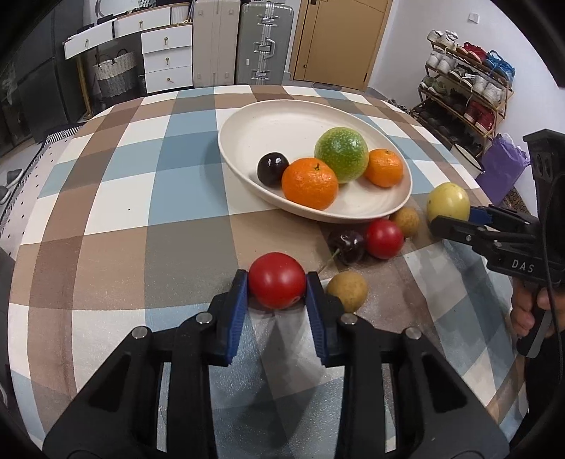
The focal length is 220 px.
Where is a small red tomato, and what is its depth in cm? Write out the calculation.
Pixel: (276, 279)
Endpoints: (248, 281), (305, 281)
Size in the image = 305 − 248 = 57 px
True size ≈ 3.1 cm
Distance = focal length × true size ÷ size in the image = 220 × 3.1 ÷ 57 = 12.0 cm
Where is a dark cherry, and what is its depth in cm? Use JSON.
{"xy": [346, 246], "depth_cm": 13.8}
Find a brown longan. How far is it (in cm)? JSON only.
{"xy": [347, 291], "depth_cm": 11.4}
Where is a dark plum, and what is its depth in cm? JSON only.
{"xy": [272, 168], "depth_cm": 17.0}
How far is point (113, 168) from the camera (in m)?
0.183
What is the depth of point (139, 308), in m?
0.111
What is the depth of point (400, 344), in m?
0.062
